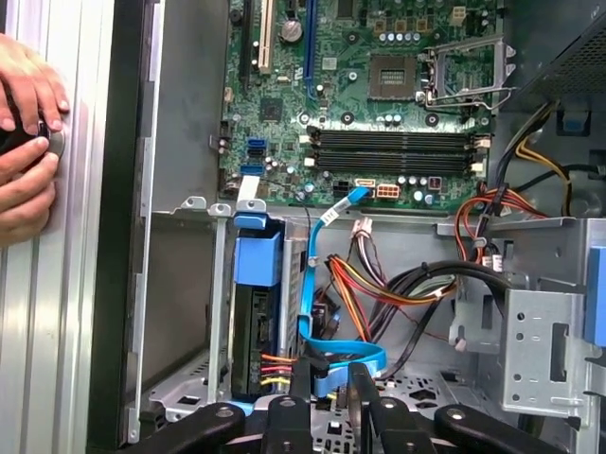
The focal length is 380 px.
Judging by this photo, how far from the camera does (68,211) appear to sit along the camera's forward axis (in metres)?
0.403

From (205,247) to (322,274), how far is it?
112 millimetres

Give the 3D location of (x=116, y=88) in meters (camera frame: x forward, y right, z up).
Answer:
(0.204, -0.102, 0.079)

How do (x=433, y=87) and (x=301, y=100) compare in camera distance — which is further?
(x=301, y=100)

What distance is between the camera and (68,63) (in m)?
0.404

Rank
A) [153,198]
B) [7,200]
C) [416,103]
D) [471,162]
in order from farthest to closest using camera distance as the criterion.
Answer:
[7,200], [416,103], [471,162], [153,198]

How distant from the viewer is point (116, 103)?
0.670ft

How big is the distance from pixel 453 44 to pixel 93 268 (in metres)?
0.414

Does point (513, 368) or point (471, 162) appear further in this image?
point (471, 162)

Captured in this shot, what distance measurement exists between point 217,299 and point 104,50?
340mm

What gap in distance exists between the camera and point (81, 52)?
402 millimetres

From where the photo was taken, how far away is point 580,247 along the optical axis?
0.596ft

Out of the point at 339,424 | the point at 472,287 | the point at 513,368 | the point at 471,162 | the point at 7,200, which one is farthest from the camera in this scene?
the point at 7,200

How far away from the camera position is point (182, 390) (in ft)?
0.773

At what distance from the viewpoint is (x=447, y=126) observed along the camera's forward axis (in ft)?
1.072

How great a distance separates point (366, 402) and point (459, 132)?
28.0 cm

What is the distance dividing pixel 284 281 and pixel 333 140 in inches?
6.56

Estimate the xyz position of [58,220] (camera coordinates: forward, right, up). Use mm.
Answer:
(404, -267, 12)

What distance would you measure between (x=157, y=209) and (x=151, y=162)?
0.060 metres

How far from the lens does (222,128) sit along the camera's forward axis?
351 mm

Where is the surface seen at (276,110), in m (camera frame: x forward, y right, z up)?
(0.348, -0.024, 0.114)

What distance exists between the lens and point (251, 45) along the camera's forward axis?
34.9 centimetres

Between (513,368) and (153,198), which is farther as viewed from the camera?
(153,198)
